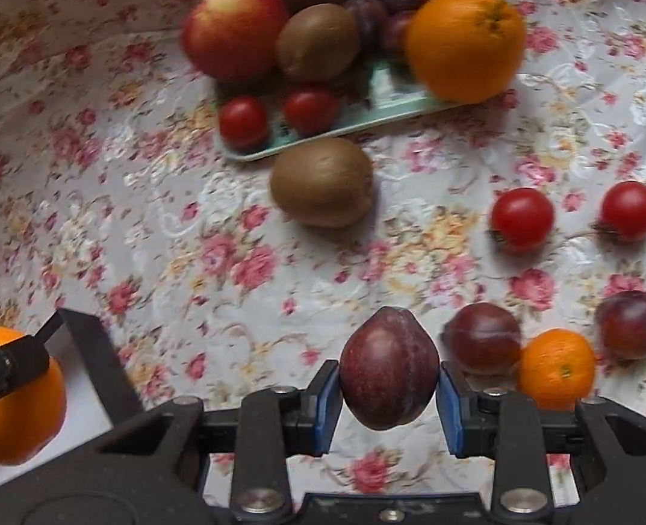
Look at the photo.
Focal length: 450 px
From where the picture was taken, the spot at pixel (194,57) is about 0.255m away.
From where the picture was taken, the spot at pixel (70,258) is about 0.307m away.
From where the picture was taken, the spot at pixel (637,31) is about 0.234m away.
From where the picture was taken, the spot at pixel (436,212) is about 0.240m away.
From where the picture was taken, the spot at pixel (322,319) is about 0.241m away.
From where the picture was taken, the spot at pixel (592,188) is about 0.217m away.
